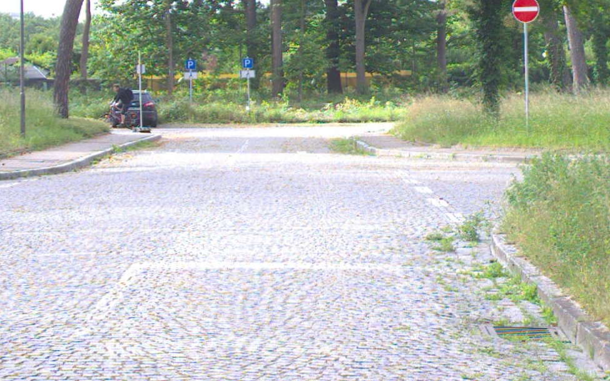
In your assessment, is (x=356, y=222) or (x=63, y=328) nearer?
(x=63, y=328)

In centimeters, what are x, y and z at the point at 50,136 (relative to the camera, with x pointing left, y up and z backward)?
(583, 122, -4936)

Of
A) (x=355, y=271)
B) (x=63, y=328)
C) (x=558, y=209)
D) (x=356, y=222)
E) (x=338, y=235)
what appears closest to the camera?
(x=63, y=328)

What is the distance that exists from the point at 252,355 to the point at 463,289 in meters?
4.43

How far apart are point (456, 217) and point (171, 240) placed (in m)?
4.59

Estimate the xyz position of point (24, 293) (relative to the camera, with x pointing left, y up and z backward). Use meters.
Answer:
(2.04, -0.74, -15.70)

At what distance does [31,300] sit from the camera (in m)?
15.1

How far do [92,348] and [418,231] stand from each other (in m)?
9.80

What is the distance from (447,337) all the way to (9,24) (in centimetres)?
6185

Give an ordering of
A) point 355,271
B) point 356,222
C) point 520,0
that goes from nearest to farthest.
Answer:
point 355,271 → point 356,222 → point 520,0

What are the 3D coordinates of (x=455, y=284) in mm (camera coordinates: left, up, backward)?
(-1165, -727, -16615)

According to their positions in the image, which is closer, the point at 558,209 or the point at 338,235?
the point at 558,209

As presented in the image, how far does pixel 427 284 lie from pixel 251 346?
4260mm

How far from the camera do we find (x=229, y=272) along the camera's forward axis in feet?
56.4

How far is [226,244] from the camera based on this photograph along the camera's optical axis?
1991 centimetres

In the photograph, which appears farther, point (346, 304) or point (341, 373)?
point (346, 304)

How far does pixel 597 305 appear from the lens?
1434cm

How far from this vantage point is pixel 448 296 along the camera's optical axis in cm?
1556

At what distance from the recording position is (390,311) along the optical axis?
1445 cm

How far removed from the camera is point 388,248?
19.8m

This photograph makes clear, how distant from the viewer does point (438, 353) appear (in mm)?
12288

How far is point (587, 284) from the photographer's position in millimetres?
15131

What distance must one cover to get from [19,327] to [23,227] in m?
9.62
